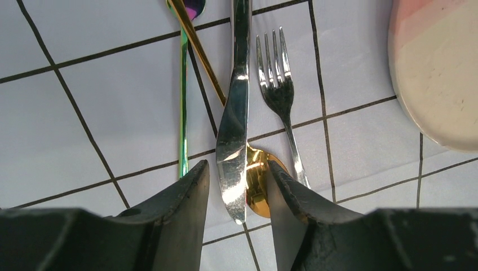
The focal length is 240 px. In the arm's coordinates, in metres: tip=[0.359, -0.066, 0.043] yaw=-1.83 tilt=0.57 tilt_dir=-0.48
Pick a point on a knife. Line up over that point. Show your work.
Knife: at (231, 142)
Spot straight below the gripper: (236, 162)
Offset right in the picture ≈ -0.003 m
Offset up in the picture ≈ 0.013 m
Picture right, in the arm's axes = (cos(yaw), sin(yaw)) = (cos(-1.83), sin(-1.83)) = (-0.256, -0.967)
Picture up, in the arm's axes = (-sin(yaw), cos(yaw)) = (0.967, -0.256)
Move = offset right · picture right + offset up · picture up = -0.003 · (-0.256, -0.967) + 0.013 · (0.967, -0.256) = (0.013, 0.000) m
Target = tip + move = (0.359, -0.066) + (0.013, 0.000) = (0.372, -0.066) m
Distance to move = √(0.013² + 0.000²) = 0.013 m
Lined up before the move (within 0.02 m)? 0.013 < 0.02, so yes
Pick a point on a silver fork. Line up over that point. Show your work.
Silver fork: at (278, 94)
Spot straight below the gripper: (236, 162)
Offset right in the picture ≈ 0.033 m
Offset up in the picture ≈ 0.038 m
Picture right, in the arm's axes = (cos(yaw), sin(yaw)) = (cos(-1.83), sin(-1.83)) = (-0.256, -0.967)
Picture up, in the arm's axes = (-sin(yaw), cos(yaw)) = (0.967, -0.256)
Move = offset right · picture right + offset up · picture up = 0.033 · (-0.256, -0.967) + 0.038 · (0.967, -0.256) = (0.028, -0.042) m
Target = tip + move = (0.359, -0.066) + (0.028, -0.042) = (0.387, -0.108) m
Distance to move = √(0.028² + (-0.042)²) = 0.050 m
Lined up before the move (within 0.02 m)? 0.050 ≥ 0.02, so no
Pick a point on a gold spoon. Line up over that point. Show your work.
Gold spoon: at (257, 156)
Spot straight below the gripper: (236, 162)
Offset right in the picture ≈ 0.019 m
Offset up in the picture ≈ -0.008 m (measured parallel to the ground, though from here the point appears above the landing spot)
Picture right, in the arm's axes = (cos(yaw), sin(yaw)) = (cos(-1.83), sin(-1.83)) = (-0.256, -0.967)
Picture up, in the arm's axes = (-sin(yaw), cos(yaw)) = (0.967, -0.256)
Move = offset right · picture right + offset up · picture up = 0.019 · (-0.256, -0.967) + (-0.008) · (0.967, -0.256) = (-0.013, -0.016) m
Target = tip + move = (0.359, -0.066) + (-0.013, -0.016) = (0.346, -0.082) m
Distance to move = √((-0.013)² + (-0.016)²) = 0.021 m
Lined up before the move (within 0.02 m)? 0.021 ≥ 0.02, so no
